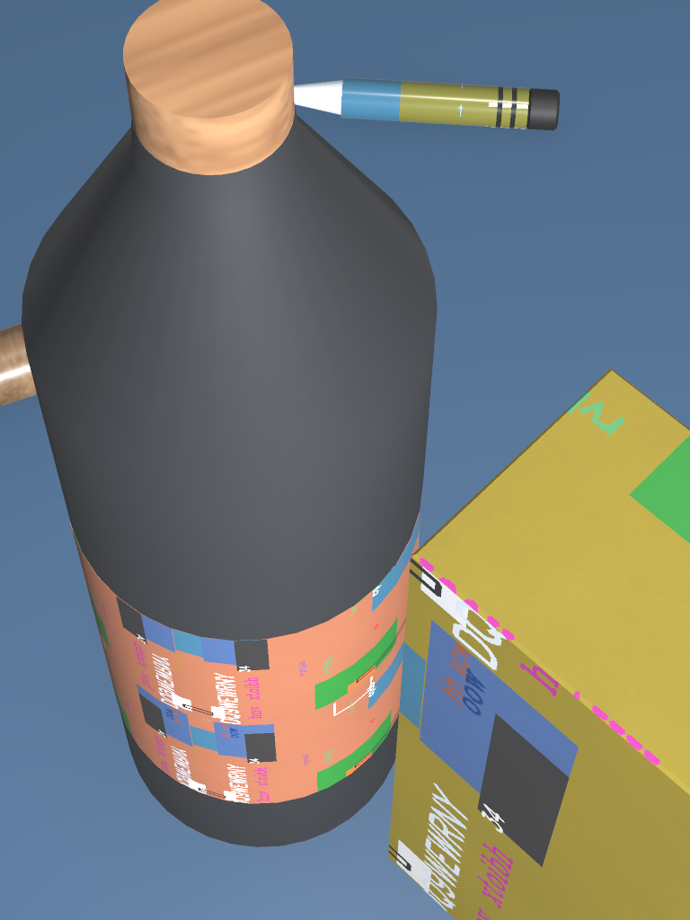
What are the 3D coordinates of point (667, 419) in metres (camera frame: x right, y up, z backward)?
(0.071, 0.009, -0.424)

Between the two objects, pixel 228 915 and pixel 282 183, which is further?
pixel 228 915

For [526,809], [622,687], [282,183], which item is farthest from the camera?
[526,809]

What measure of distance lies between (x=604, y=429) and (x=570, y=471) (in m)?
0.013

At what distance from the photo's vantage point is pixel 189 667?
0.475 meters

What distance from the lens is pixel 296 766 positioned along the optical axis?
0.534m

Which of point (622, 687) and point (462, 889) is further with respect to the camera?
point (462, 889)

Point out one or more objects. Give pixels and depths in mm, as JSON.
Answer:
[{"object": "marker", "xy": [433, 102], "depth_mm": 716}]

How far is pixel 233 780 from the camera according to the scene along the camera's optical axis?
54.0cm

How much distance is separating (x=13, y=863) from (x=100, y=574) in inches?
6.49

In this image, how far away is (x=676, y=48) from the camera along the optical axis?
2.449 ft

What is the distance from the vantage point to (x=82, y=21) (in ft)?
2.468

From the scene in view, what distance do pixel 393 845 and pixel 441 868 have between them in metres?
0.027

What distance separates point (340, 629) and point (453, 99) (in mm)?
307

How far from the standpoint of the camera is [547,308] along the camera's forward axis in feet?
2.255

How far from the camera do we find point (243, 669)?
1.543ft

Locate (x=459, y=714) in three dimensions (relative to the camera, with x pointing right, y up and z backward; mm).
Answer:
(27, -60, -453)

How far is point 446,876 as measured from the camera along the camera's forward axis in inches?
21.80
